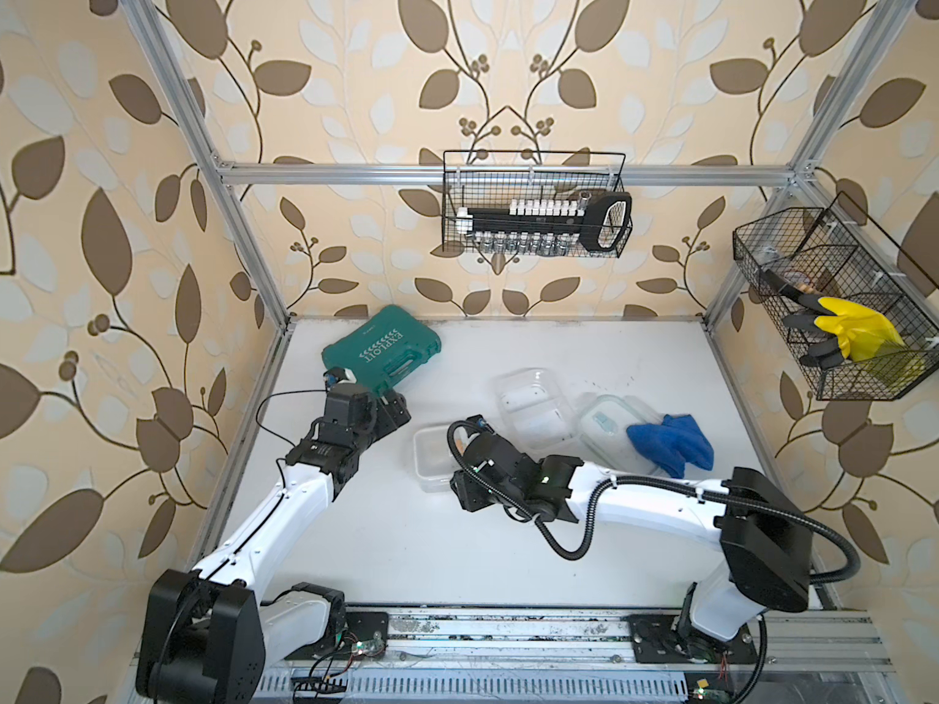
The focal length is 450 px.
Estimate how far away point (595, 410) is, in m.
1.040
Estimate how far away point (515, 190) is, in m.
0.951
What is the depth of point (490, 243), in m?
0.894
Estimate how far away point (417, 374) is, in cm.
111.3
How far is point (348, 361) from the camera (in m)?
1.086
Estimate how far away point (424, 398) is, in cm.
112.3
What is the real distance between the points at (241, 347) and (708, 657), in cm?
109.1
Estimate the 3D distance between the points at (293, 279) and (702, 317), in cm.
111.4
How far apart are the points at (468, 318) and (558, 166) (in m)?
0.471
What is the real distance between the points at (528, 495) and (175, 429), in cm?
66.5
